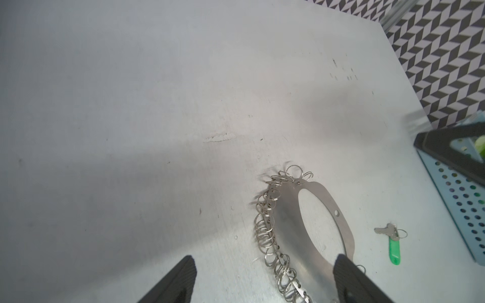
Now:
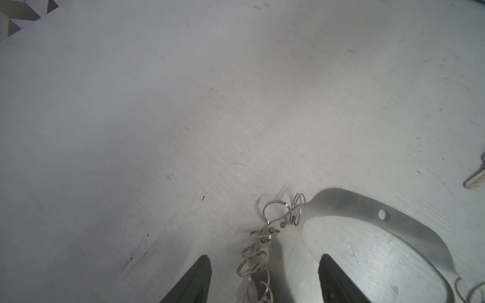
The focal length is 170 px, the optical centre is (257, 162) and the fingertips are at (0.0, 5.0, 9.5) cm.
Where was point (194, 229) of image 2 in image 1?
[250, 149]
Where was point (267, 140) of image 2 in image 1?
[304, 140]
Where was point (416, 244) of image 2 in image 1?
[343, 236]
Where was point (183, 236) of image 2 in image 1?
[243, 148]
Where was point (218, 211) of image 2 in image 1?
[265, 151]
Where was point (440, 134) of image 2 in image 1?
[377, 201]
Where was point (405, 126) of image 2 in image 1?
[365, 186]
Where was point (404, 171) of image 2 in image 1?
[354, 203]
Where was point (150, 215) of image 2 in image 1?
[231, 125]
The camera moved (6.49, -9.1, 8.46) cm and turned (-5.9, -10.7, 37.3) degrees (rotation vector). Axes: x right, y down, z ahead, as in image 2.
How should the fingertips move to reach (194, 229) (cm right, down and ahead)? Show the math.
In image 1: (250, 149)
Lens distortion: small
Corrected for the turn = (250, 149) rotated by (5.9, 10.7, -37.3) degrees = (268, 129)
Shift in y = 129 - 229 = -100 px
Pixels from centre = 129 - 162 = -33 px
Depth = (focal length * move down - pixels from centre * move ahead) / shift = (170 * (-9.1) - (-33) * 8.46) / (-100) = (-1547 - (-279.18)) / (-100) = -1267.82 / (-100) = 12.7 cm
Right of the camera: about -4.7 cm
Down from the camera: about 4.7 cm
From the fingertips = (right, down, depth) - fingertips = (-4.7, 4.7, 12.7) - (0.0, 5.0, 9.5) = (-4.7, -0.3, 3.2) cm
Between the fingers? no
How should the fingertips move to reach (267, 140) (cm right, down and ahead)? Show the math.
In image 1: (304, 140)
Lens distortion: small
Corrected for the turn = (304, 140) rotated by (5.9, 10.7, -37.3) degrees = (308, 84)
Shift in y = 84 - 140 = -56 px
Pixels from centre = 84 - 162 = -78 px
Depth = (focal length * move down - pixels from centre * move ahead) / shift = (170 * (-9.1) - (-78) * 8.46) / (-56) = (-1547 - (-659.88)) / (-56) = -887.12 / (-56) = 15.8 cm
Right of the camera = (x - centre x) * depth / focal length = (267 - 257) * 15.8 / 170 = 0.9 cm
Down from the camera = (y - centre y) * depth / focal length = (140 - 162) * 15.8 / 170 = -2.0 cm
From the fingertips = (right, down, depth) - fingertips = (0.9, -2.0, 15.8) - (0.0, 5.0, 9.5) = (0.9, -7.0, 6.3) cm
Between the fingers? no
